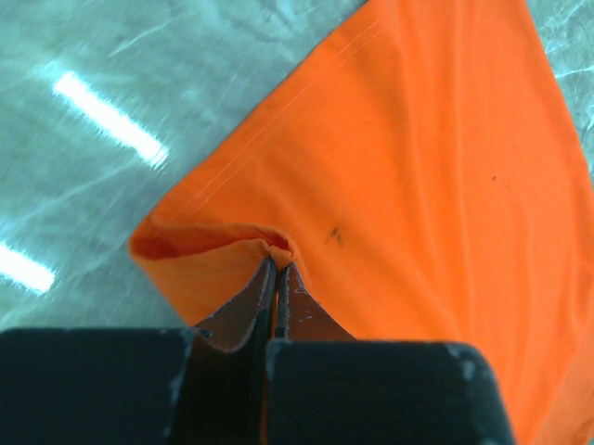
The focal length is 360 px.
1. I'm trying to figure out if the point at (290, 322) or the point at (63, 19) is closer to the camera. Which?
the point at (290, 322)
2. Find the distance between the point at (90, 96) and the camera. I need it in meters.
0.172 m
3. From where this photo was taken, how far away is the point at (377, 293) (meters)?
0.270 m
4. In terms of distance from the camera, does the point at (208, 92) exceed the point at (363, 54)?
no
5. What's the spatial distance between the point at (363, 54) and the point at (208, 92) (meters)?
0.106 m
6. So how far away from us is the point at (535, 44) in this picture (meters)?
0.309 m
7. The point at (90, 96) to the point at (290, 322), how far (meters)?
0.156 m
